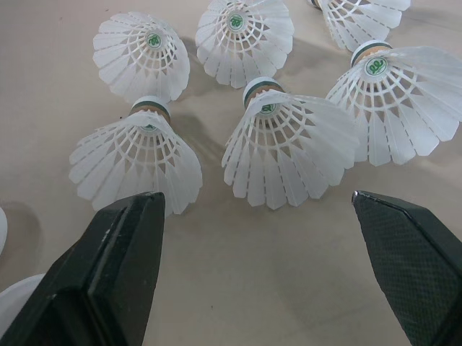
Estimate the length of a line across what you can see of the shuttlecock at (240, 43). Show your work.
Physical size ≈ 7.3 cm
Edges: (195, 43), (291, 43)
Size in the image = 291 − 195 = 96 px
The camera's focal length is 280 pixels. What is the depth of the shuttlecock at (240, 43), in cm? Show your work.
Depth = focal length × physical size / size in the image = 280 × 7.3 / 96 = 21.3 cm
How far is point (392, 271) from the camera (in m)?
0.077
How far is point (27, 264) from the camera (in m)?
0.151
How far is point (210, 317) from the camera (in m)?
0.122
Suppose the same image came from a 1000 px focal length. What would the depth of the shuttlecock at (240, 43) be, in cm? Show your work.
Depth = focal length × physical size / size in the image = 1000 × 7.3 / 96 = 76.0 cm
